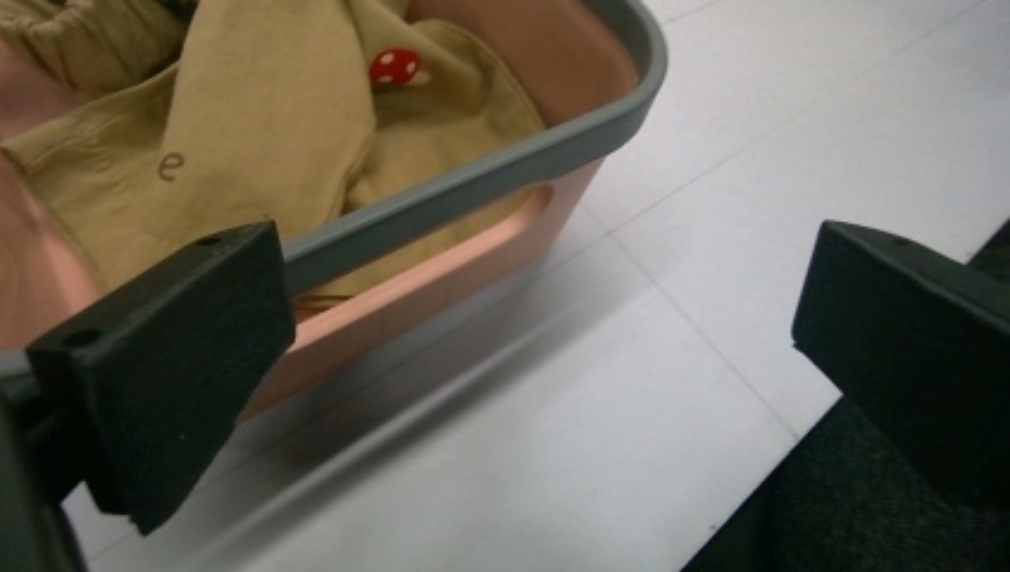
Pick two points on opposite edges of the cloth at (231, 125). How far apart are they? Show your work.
True size: about 16.3 cm
Endpoints: (46, 206), (457, 29)
Apparent size = sqrt((457 - 46)^2 + (206 - 29)^2) = 447 px
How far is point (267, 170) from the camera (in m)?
0.16
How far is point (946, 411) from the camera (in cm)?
6.5
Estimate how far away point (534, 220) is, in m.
0.15
